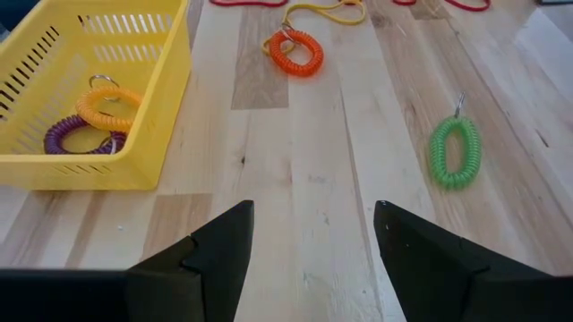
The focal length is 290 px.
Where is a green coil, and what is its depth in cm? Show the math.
Position in the image: (452, 180)
Endpoints: (430, 152), (481, 152)
Apparent size = 481 − 430 = 51 px
Real size ≈ 3.4 cm
Distance = focal length × real size ÷ apparent size = 290 × 3.4 ÷ 51 = 19.3 cm
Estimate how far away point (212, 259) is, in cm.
6.5
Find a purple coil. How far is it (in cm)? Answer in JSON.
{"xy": [72, 122], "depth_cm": 21.1}
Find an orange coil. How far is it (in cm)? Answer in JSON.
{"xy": [303, 71], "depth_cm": 24.6}
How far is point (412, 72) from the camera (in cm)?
25.0
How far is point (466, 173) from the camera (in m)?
0.190
